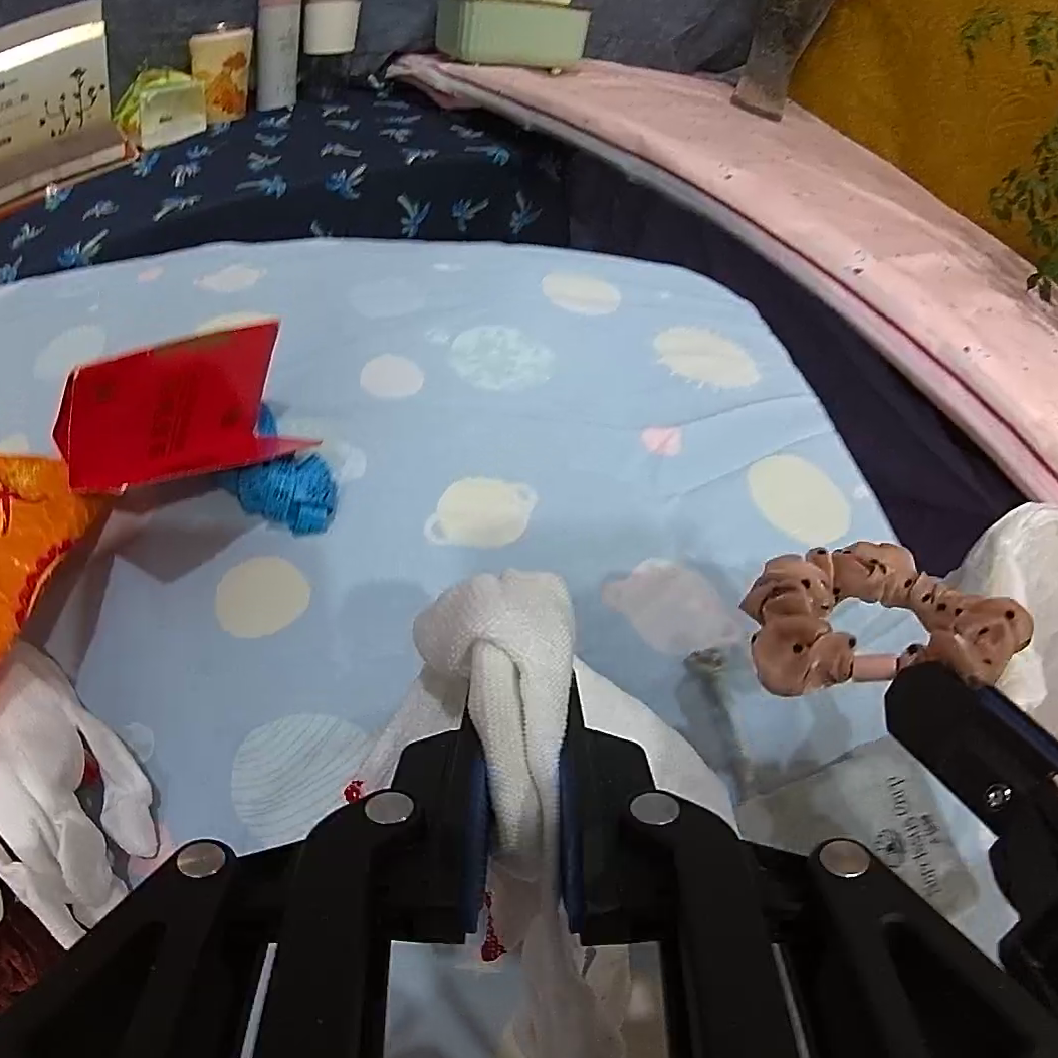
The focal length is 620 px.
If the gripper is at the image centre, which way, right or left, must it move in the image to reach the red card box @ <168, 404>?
left

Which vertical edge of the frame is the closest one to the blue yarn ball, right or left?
left

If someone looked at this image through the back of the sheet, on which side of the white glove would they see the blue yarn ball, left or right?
left

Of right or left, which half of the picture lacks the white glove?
right

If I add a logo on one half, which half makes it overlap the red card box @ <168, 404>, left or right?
left

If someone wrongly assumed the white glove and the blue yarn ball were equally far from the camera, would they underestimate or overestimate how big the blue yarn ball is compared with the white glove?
underestimate

